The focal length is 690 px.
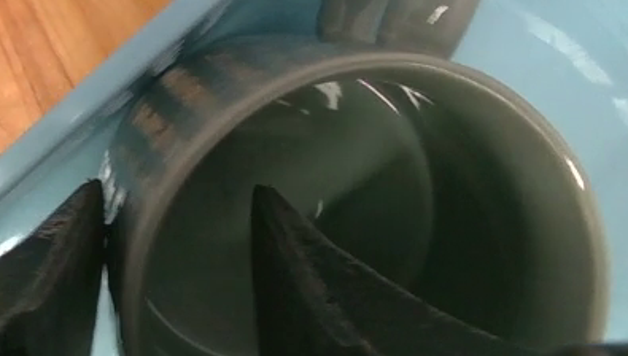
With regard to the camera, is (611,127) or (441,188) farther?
(611,127)

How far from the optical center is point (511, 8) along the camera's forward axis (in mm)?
221

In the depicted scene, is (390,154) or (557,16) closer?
(390,154)

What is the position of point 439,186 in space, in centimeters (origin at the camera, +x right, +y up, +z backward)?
(2.9, -0.2, -17.5)

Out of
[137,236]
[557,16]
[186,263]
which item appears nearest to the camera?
[137,236]

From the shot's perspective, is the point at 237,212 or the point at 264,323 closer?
the point at 264,323

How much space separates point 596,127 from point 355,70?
0.443 feet

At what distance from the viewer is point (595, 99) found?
0.762ft

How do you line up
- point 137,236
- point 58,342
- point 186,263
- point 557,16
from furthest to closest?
point 557,16 > point 186,263 > point 137,236 > point 58,342

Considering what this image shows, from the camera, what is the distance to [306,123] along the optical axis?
17.2 cm

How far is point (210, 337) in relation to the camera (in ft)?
0.553

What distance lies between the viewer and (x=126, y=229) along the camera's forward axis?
0.116 metres

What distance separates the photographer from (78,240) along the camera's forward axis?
0.349 feet

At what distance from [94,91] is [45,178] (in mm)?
86

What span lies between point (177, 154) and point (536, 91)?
0.489ft

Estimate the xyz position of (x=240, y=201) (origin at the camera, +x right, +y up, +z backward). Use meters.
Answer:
(-0.019, -0.006, -0.174)

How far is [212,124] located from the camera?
0.364 ft

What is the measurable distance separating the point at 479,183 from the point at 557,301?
2.9 centimetres

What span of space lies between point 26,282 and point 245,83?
0.053m

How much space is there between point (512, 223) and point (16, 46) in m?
0.139

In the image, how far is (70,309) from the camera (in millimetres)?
97

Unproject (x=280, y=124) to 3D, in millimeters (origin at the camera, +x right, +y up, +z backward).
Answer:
(-9, 13, -171)

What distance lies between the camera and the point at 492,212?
0.164m
